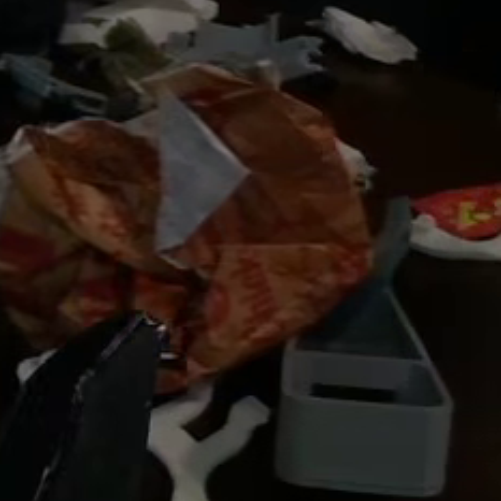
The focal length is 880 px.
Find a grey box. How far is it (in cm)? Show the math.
Position in the image: (364, 411)
Edge pixels: (283, 382), (450, 397)
Size in pixels = √((450 - 283)² + (397 - 382)²) = 168 px
Real size ≈ 5.0 cm
Distance = focal length · real size / size in pixels = 880 · 5.0 / 168 = 26.2 cm
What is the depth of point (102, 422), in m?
0.086
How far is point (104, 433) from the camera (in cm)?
8.7
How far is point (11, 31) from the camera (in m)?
0.490
